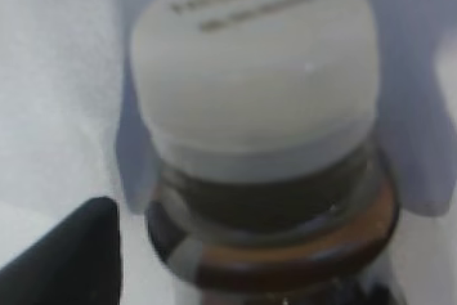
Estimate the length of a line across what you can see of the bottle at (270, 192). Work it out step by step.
True size ≈ 3.5 cm
Edge pixels: (150, 203), (392, 181)
Apparent size = √((392 - 150)² + (203 - 181)²) = 243 px
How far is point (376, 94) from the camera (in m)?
0.117
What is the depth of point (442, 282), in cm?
14.3
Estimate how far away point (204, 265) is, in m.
0.083
